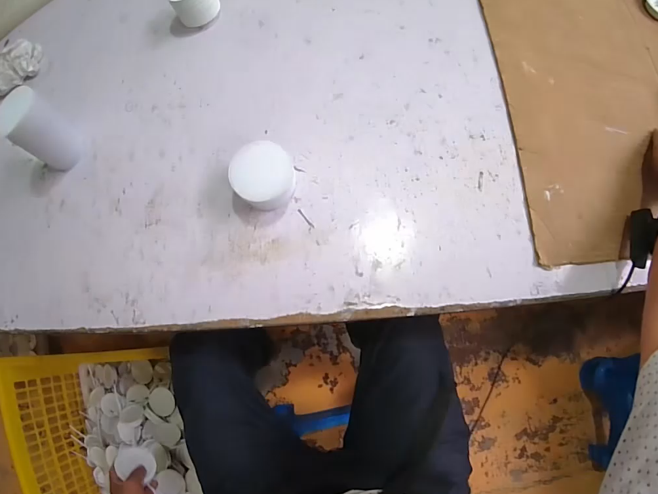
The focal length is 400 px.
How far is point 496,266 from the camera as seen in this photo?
0.404 metres

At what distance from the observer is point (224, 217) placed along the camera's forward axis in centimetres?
42.7

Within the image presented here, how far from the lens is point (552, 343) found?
110.0 cm

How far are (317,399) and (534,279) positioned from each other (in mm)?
842

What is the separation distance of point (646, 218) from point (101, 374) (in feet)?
4.224

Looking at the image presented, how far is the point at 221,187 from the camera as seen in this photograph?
17.11 inches

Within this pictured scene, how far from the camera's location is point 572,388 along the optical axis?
1083 millimetres

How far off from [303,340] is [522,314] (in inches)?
25.92

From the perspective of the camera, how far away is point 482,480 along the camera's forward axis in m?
1.032

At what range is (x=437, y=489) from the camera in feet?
1.368

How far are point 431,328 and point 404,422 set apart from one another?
0.139 m

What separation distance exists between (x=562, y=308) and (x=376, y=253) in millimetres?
991

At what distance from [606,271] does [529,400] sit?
2.854 ft

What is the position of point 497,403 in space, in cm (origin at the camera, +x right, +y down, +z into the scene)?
(49.7, 47.6, 107.2)

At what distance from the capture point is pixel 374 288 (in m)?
0.406

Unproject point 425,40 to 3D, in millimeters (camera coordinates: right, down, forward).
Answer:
(115, -271, 465)

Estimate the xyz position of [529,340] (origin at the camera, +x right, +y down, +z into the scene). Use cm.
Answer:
(60.4, 28.6, 109.2)

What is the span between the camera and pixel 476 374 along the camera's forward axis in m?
1.089
